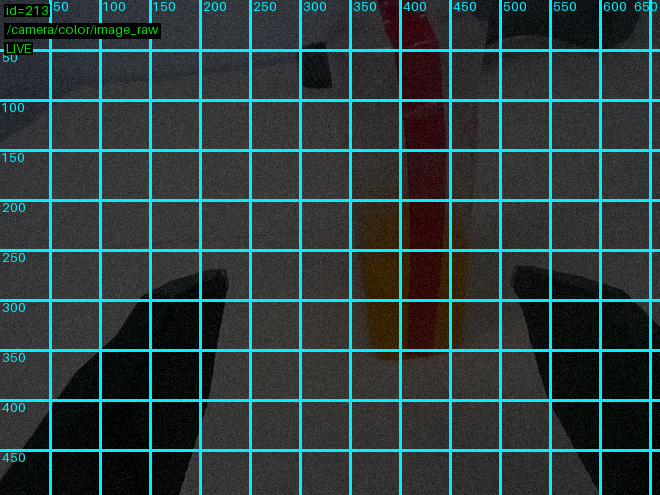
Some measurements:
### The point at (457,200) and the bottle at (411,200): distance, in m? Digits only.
0.015

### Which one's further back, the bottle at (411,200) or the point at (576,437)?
bottle at (411,200)

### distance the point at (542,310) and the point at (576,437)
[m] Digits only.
0.024

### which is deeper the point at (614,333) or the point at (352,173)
point at (352,173)

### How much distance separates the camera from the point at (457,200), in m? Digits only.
0.140

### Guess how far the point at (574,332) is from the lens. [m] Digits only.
0.078

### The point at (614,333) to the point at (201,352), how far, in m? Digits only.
0.072

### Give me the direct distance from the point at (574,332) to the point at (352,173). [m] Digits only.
0.081

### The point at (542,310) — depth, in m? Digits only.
0.089

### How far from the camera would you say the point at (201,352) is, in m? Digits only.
0.083

